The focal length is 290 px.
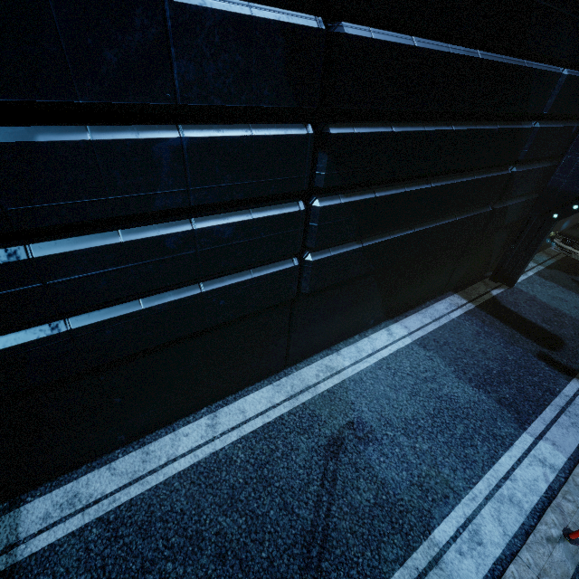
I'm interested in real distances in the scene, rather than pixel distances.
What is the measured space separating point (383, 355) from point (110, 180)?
6.61 m

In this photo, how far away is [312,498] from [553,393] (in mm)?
6145

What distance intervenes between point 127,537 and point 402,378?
5.76 meters

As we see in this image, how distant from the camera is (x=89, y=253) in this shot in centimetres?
288

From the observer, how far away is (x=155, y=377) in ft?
15.0

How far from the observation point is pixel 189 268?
3592 mm

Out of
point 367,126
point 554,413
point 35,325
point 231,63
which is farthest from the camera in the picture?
point 554,413

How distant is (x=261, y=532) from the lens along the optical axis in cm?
430

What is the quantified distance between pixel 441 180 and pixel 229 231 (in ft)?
14.5

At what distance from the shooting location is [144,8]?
217 cm

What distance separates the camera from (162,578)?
12.6 feet

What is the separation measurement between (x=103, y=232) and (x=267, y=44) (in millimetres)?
2417

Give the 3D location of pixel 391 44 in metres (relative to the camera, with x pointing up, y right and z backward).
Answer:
(2.89, 1.20, -3.42)

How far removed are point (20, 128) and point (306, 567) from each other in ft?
19.3

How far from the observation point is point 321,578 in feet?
13.0

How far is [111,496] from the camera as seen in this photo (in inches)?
178

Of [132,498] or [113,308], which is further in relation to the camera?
[132,498]

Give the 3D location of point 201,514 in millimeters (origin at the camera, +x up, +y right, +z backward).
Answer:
(-3431, -1346, -4418)

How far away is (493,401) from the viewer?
6.42m

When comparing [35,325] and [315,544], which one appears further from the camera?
[315,544]

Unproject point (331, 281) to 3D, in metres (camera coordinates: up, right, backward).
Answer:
(0.14, 0.78, -5.37)

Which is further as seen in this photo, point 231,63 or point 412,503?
point 412,503

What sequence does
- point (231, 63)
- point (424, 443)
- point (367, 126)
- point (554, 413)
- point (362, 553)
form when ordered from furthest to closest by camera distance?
point (554, 413) > point (424, 443) > point (362, 553) > point (367, 126) > point (231, 63)
